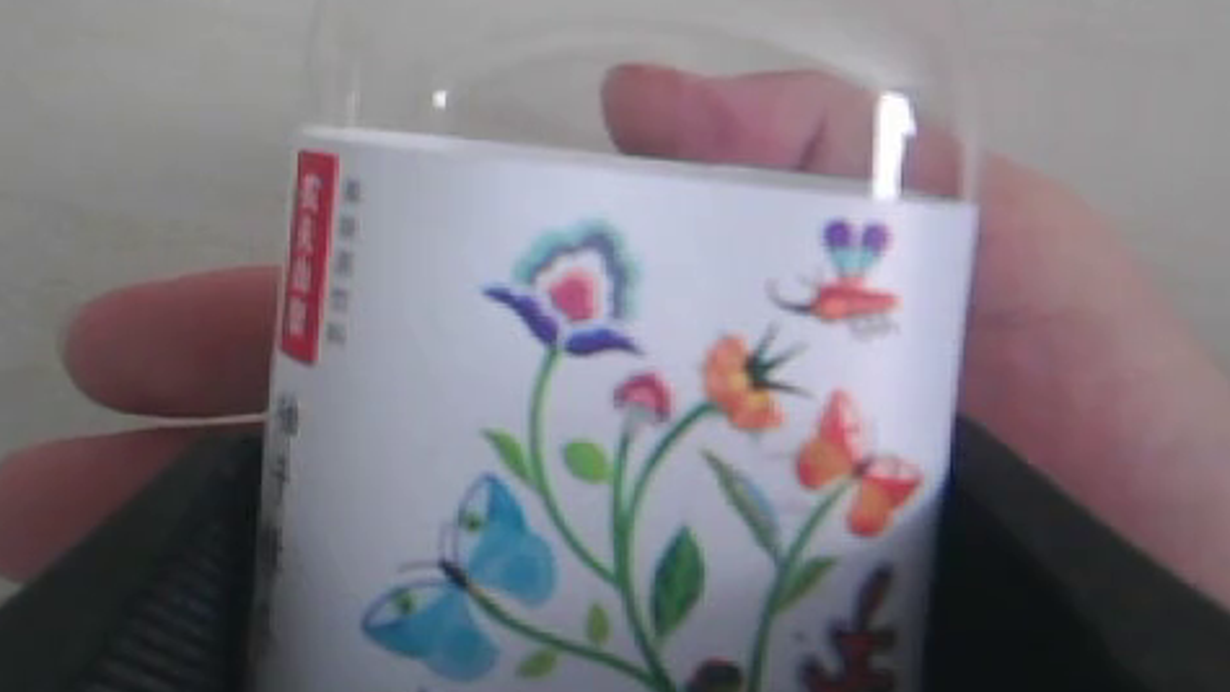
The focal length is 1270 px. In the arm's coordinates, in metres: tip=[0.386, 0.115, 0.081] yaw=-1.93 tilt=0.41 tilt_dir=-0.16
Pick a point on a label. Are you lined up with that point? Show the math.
Label: at (625, 452)
Spot straight below the gripper: (585, 526)
Offset right in the picture: about 0.005 m
Offset up in the picture: about 0.013 m
Picture right, in the arm's axes = (cos(yaw), sin(yaw)) = (cos(-1.93), sin(-1.93)) = (-0.352, -0.936)
Picture up, in the arm's axes = (-sin(yaw), cos(yaw)) = (0.936, -0.352)
Move = offset right * picture right + offset up * picture up = 0.005 * (-0.352, -0.936) + 0.013 * (0.936, -0.352) = (0.010, -0.009) m
Target = tip + move = (0.386, 0.115) + (0.010, -0.009) = (0.396, 0.106) m
Distance to move = sqrt(0.010^2 + (-0.009)^2) = 0.013 m
Lined up (within 0.02 m)? 0.013 < 0.02, so yes
